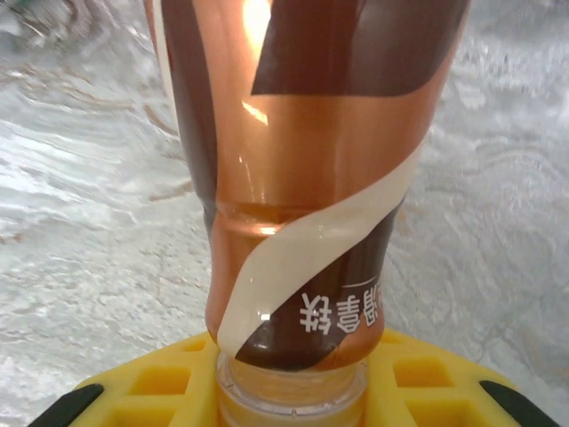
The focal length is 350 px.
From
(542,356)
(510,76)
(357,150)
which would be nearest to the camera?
(357,150)

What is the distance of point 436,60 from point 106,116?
0.169m

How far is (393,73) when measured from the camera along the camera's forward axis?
0.053 meters

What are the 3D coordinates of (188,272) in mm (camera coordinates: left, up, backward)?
(43, -26, -153)

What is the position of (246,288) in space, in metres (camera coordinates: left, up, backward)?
(0.007, -0.014, -0.063)

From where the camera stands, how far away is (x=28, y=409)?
0.470 feet

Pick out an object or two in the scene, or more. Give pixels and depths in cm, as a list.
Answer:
- brown-and-copper labelled plastic bottle (302, 178): 5.7 cm

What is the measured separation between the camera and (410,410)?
0.055 meters

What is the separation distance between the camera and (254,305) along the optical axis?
6.3 cm

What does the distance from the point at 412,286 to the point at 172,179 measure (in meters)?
0.119

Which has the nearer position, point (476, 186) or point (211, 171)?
point (211, 171)

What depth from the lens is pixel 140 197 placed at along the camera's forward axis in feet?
0.537

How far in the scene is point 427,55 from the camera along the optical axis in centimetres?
5.4

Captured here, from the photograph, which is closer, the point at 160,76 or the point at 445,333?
the point at 445,333

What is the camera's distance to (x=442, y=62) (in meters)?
0.057

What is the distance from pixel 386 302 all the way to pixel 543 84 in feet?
0.427

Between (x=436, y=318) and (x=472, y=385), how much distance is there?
87mm

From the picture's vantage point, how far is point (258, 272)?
62 millimetres
